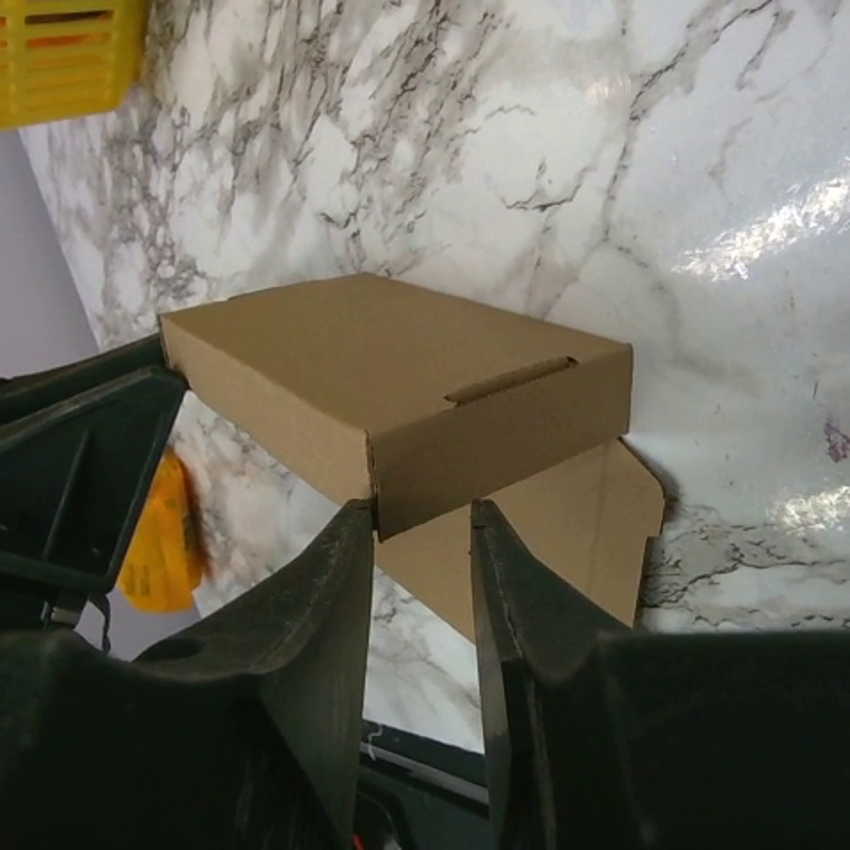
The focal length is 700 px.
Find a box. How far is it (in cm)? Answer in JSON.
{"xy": [416, 400], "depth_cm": 15.2}
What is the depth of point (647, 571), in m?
0.203
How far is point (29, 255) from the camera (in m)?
0.731
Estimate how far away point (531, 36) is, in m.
0.180
